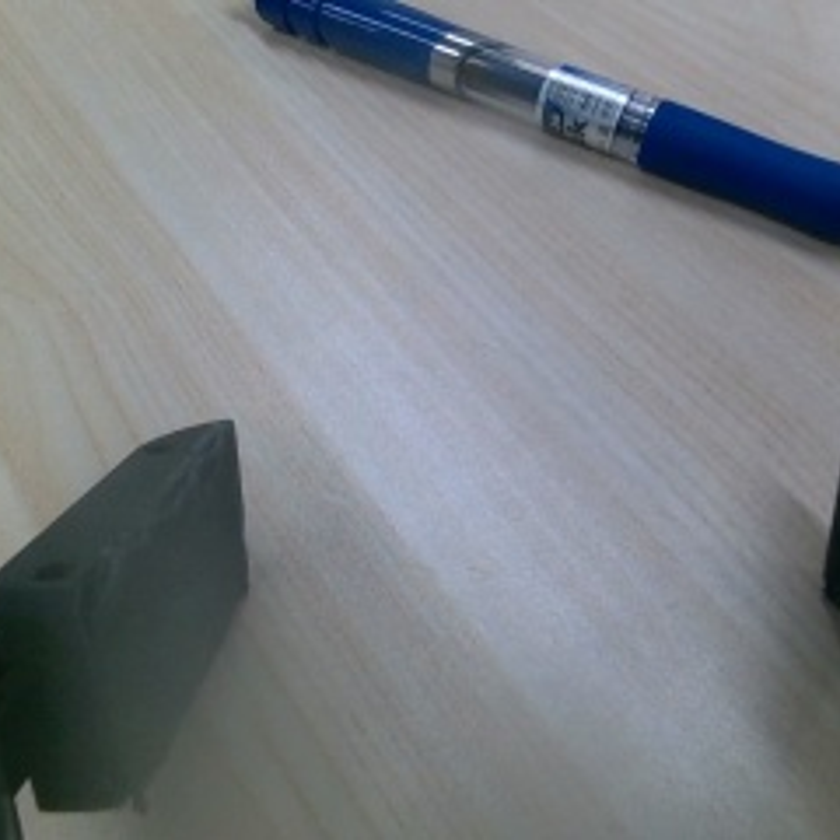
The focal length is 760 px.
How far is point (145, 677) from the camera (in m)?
0.068
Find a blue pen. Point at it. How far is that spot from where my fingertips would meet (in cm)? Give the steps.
Where the fingertips would meet: pixel (527, 463), depth: about 11.2 cm
Blue pen: pixel (817, 194), depth: about 12.6 cm
Forward = object depth - fingertip depth = 12.6 - 11.2 = 1.4 cm
Right of the fingertips: about 4.9 cm
Down from the fingertips: about -4.4 cm
Straight-line distance = sqrt(forward^2 + right^2 + down^2) = sqrt(1.4^2 + 4.9^2 + (-4.4)^2) = 6.7 cm
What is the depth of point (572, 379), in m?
0.119
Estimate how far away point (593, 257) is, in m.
0.131
